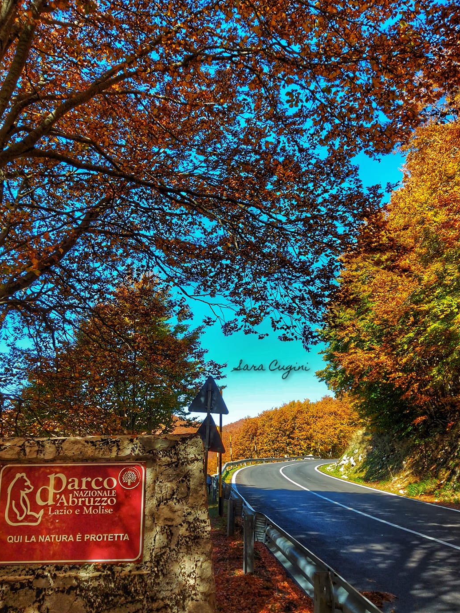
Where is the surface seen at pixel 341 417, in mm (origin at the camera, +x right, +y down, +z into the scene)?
(10167, 10178, 37959)

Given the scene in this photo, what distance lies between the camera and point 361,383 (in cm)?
2076

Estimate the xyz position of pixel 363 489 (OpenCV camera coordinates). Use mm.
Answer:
(6170, 8465, 19009)

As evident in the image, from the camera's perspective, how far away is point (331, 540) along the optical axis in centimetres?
807

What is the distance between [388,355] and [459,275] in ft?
17.2

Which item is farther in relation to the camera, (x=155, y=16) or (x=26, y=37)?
(x=155, y=16)

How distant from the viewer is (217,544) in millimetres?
8079

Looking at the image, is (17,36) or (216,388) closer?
(17,36)

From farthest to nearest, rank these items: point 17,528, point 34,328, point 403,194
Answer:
point 403,194 → point 34,328 → point 17,528

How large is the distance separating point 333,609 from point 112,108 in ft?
24.6

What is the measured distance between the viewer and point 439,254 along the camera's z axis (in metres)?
16.8

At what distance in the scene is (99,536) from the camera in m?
3.78

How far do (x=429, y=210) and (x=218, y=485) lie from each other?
43.5 feet

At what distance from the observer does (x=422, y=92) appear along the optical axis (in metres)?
5.57

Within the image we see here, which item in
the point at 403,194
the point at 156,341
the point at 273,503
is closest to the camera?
the point at 156,341

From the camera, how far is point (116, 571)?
3662 mm

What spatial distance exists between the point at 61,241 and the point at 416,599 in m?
7.72

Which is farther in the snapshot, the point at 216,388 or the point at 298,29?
the point at 216,388

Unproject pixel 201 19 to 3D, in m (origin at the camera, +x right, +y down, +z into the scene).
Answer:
(-0.40, -4.17, 6.51)

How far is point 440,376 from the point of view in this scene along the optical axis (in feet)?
52.7

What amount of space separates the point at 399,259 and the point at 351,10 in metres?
3.40

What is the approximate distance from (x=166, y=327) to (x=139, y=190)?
38.6ft

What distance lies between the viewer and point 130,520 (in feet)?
12.5
